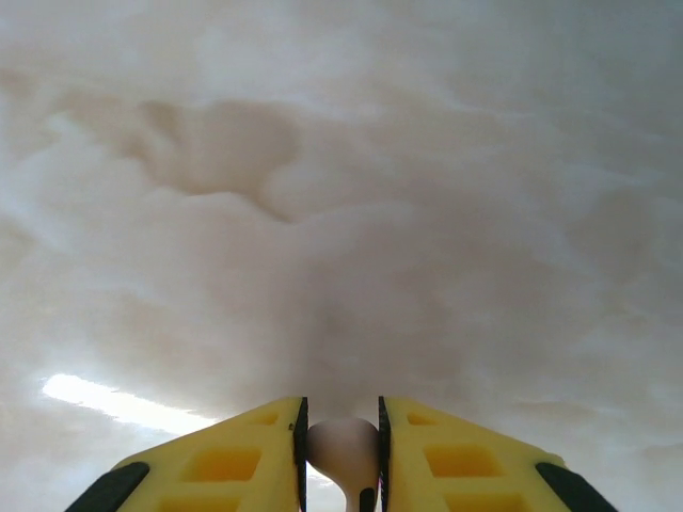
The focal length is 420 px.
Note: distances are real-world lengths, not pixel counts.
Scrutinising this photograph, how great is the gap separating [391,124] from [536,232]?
4.8 centimetres

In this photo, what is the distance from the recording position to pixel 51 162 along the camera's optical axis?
0.103 meters

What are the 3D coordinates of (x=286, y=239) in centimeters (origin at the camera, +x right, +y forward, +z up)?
(-1.4, 10.8, 0.5)

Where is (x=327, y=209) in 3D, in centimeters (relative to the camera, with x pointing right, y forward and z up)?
(-0.4, 10.8, 1.3)

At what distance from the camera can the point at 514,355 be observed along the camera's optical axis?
0.375ft

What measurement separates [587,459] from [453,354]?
5.1 cm

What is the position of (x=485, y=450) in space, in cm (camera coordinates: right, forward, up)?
(2.3, 6.8, -3.1)

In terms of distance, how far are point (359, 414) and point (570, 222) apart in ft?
0.252

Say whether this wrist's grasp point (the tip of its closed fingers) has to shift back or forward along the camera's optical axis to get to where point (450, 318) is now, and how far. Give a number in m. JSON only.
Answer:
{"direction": "forward", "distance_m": 0.019}

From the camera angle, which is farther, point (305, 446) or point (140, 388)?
point (140, 388)

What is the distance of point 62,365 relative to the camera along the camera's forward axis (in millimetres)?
108

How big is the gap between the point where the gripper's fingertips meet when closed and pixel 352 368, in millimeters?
20

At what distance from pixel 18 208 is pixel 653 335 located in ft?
0.563

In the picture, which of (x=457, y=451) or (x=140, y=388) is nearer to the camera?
(x=457, y=451)

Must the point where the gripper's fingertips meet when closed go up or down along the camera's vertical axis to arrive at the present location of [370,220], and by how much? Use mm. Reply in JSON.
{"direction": "up", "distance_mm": 46}

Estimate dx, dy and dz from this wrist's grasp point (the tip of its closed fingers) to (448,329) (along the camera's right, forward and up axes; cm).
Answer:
(2.8, 1.9, 1.7)

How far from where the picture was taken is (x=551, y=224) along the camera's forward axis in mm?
111

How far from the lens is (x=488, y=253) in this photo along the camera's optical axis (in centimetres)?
11.1

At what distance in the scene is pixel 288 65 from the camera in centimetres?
10.4

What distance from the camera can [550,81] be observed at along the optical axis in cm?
10.8

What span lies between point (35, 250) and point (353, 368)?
87mm

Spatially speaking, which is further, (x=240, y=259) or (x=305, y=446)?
(x=240, y=259)

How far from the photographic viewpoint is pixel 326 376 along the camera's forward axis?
0.112 meters

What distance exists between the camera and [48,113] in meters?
0.102

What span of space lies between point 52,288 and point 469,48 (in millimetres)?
122
